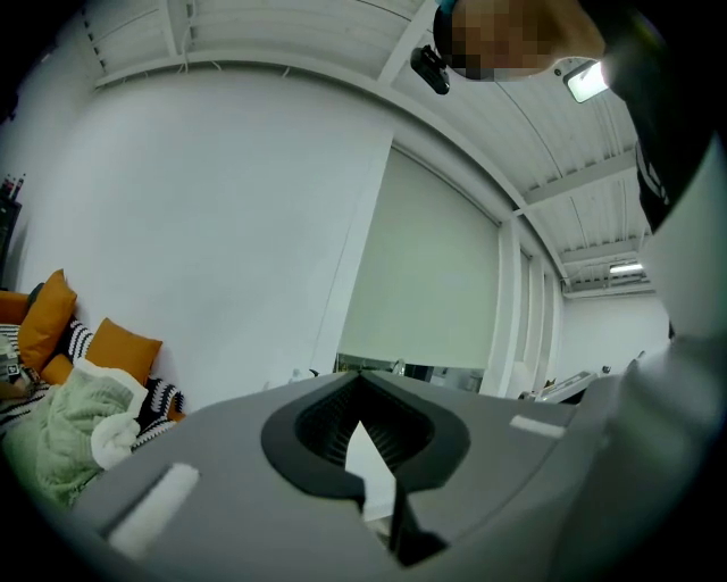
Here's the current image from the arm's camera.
(1) How far from the camera would you say the spot at pixel 424,248 is?
Solution: Maybe 1140 mm.
(2) What's the spatial distance between the spot at pixel 393,150 and the spot at pixel 217,198?
Solution: 1291 mm
(3) Which one's nearer, the spot at pixel 233,342 or the spot at pixel 393,150?
Solution: The spot at pixel 233,342, by the look of it.
(4) From the camera, how far is the spot at pixel 231,422?
Solution: Roughly 46 mm from the viewpoint.
(5) Where along the depth axis is the spot at pixel 217,198, counting from the camera?
Solution: 568 mm, roughly.
(6) From where this photo was taken, how far away is the spot at pixel 454,323?
Solution: Close to 1193 mm.
(7) In this photo, does the spot at pixel 203,338 lie less than 200 mm from the point the shot was taken from? Write 1 for yes and 0 for no.
Solution: 0
